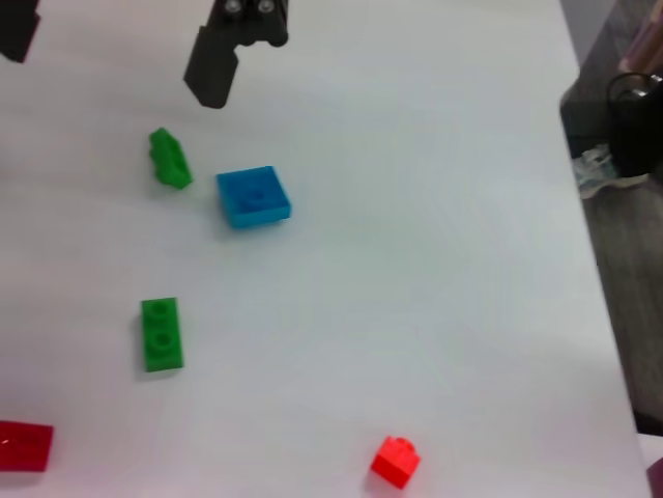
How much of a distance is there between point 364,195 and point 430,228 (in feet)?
0.137

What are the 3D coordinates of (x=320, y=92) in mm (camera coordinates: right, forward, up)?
(-3, 408, 104)

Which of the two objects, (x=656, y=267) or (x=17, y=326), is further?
(x=656, y=267)

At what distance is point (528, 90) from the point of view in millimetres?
443

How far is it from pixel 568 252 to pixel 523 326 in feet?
0.204

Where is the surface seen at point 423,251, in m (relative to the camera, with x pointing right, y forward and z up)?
(0.052, 0.336, 0.001)

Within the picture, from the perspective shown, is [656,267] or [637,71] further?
[637,71]

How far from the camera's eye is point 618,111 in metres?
1.446

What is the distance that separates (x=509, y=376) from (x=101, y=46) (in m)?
0.316

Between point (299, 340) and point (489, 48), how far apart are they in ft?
0.963

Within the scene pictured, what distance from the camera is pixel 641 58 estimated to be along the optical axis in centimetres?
172.4

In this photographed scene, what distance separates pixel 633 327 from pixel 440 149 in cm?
102.7

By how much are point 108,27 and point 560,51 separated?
1.071 ft

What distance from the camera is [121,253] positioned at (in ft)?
1.009

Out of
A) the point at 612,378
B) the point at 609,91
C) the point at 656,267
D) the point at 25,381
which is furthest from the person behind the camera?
the point at 609,91

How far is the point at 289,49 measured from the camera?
43.3 cm

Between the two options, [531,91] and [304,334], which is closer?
[304,334]

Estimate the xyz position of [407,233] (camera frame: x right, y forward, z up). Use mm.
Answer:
(45, 342, 11)

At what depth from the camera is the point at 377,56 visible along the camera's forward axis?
0.443m

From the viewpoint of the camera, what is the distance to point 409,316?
0.308m

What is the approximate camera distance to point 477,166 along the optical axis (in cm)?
38.5

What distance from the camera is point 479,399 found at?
0.935 feet

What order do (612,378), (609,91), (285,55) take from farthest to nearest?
(609,91), (285,55), (612,378)
